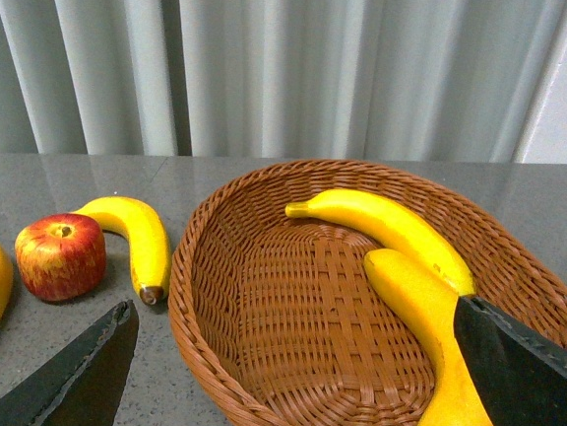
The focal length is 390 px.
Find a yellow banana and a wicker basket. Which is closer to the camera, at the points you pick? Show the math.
Yellow banana: at (382, 218), depth ≈ 37.2 cm
Wicker basket: at (285, 334), depth ≈ 28.6 cm
Comparison: 28.6 < 37.2
Closer: wicker basket
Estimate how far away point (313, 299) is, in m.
0.320
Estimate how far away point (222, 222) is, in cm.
35.9
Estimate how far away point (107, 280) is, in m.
0.360
